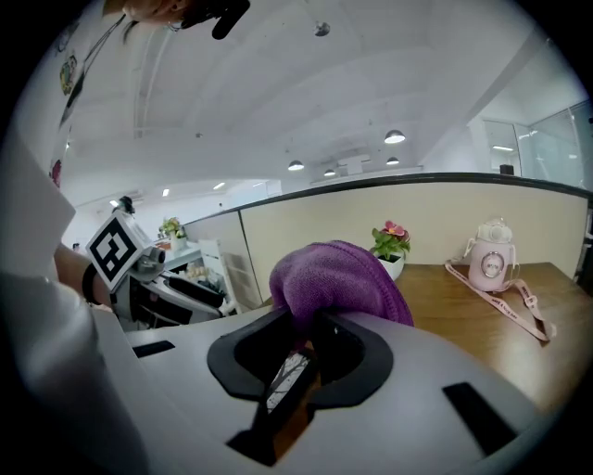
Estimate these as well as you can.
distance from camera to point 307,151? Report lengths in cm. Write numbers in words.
Four hundred ninety-five centimetres
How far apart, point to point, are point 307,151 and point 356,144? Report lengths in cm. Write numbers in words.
One hundred eighty-eight centimetres
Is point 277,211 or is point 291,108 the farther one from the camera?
Point 291,108
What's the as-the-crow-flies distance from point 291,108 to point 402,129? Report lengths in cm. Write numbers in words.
Three hundred forty-eight centimetres
